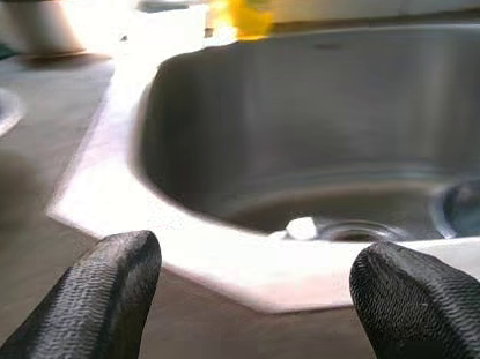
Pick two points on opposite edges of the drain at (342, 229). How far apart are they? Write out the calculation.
Actual span ≈ 13.4 cm
Opposite edges: (286, 228), (405, 232)
Span in the image = √((405 - 286)² + (232 - 228)²) = 119 px
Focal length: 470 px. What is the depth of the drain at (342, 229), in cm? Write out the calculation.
Distance from the camera = focal length × actual span / span in the image = 470 × 13.4 / 119 = 52.9 cm
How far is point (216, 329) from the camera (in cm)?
11.7
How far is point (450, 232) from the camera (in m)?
0.418
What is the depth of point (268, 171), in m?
0.578
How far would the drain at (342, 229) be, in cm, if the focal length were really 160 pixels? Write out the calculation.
Distance from the camera = focal length × actual span / span in the image = 160 × 13.4 / 119 = 18.0 cm
